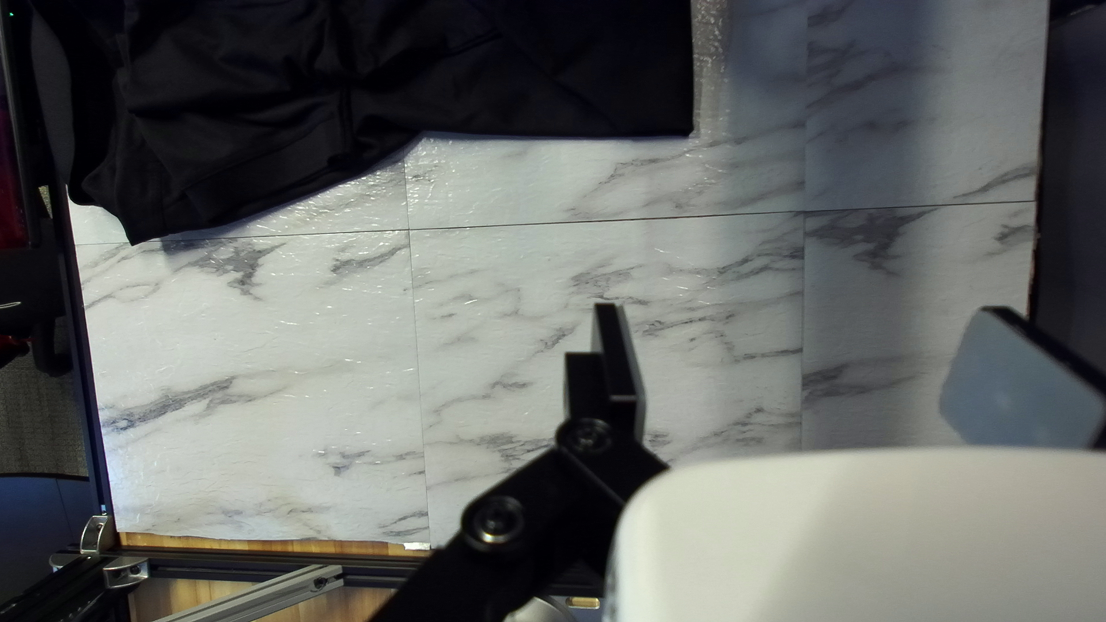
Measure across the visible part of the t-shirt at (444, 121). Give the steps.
Actual size: about 48.6 cm
Endpoints: (76, 121), (692, 121)
Size in the image = 692 - 76 = 616 px
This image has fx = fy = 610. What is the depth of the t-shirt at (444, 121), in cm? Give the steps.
Distance from the camera = focal length * actual size / size in the image = 610 * 48.6 / 616 = 48.1 cm
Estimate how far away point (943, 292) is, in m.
0.447
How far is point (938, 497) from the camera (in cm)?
7.0
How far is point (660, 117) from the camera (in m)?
0.448
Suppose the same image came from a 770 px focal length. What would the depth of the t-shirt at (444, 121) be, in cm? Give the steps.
Distance from the camera = focal length * actual size / size in the image = 770 * 48.6 / 616 = 60.8 cm
